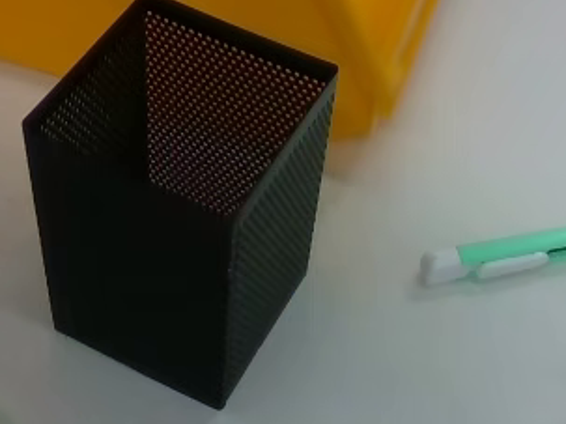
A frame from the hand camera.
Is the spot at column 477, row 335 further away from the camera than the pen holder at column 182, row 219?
yes
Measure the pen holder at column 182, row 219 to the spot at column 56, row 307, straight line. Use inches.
My estimate is 3.9 inches.
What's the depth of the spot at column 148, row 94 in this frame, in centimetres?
About 40.5 centimetres.
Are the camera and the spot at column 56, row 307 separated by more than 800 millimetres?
no
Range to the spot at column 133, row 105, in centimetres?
The depth is 39.7 centimetres.
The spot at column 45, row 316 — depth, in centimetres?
Maybe 42.0 centimetres.
